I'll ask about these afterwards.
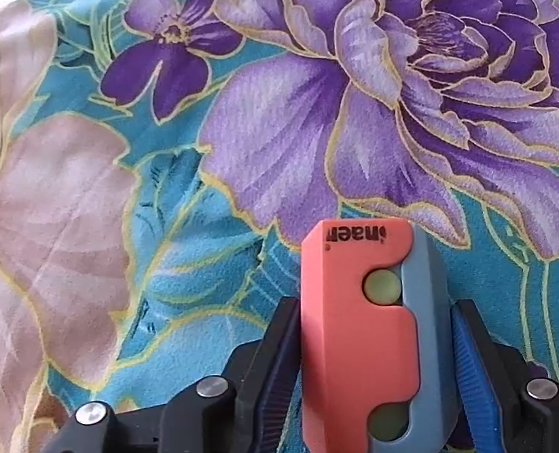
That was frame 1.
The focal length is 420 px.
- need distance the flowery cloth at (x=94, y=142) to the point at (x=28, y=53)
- roughly 79mm
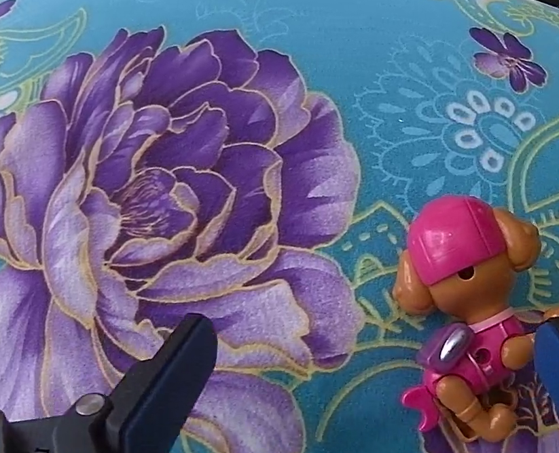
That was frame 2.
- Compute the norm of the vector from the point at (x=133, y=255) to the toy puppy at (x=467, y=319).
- roughly 119mm
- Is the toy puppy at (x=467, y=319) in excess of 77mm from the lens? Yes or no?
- yes
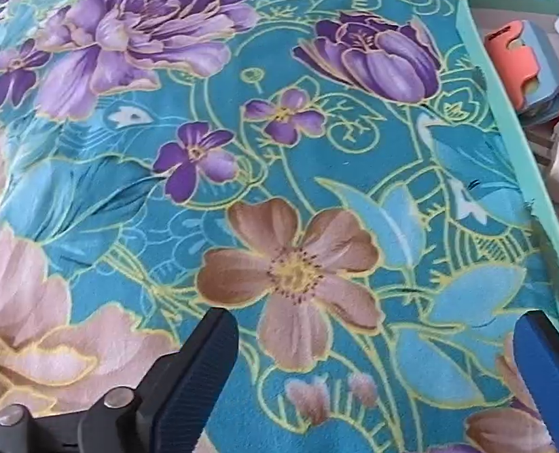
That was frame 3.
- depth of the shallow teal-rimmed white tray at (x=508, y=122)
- roughly 174mm
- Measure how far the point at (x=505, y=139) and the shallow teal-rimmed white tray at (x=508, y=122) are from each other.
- roughly 13mm
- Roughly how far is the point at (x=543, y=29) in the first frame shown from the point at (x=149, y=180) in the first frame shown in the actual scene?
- roughly 194mm
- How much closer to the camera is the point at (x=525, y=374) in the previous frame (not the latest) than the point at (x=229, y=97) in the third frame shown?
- 98mm
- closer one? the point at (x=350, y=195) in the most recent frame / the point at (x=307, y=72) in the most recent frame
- the point at (x=350, y=195) in the most recent frame
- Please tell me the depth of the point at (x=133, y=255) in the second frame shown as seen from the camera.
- roughly 151mm
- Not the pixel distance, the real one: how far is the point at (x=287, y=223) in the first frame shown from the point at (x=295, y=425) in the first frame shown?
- roughly 64mm
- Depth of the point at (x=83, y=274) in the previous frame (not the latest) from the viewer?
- roughly 148mm
